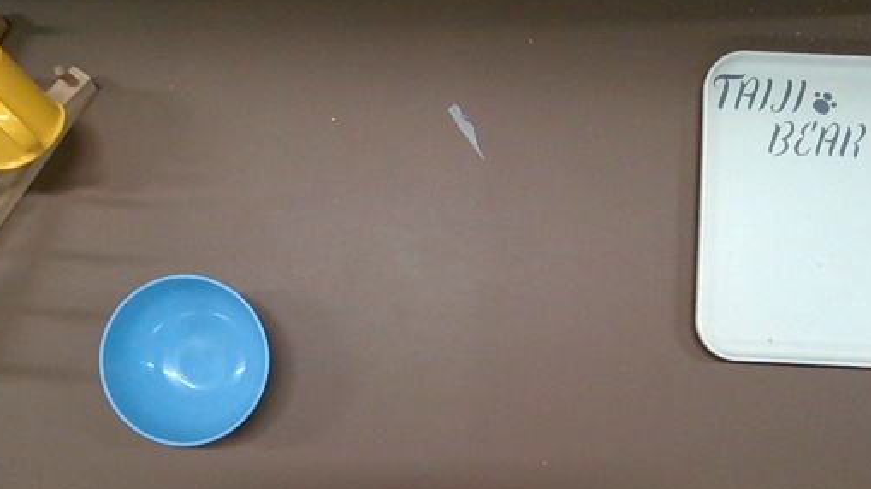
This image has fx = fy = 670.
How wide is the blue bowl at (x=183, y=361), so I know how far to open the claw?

About 133 mm, judging by the image.

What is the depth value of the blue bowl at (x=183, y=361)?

Approximately 558 mm.

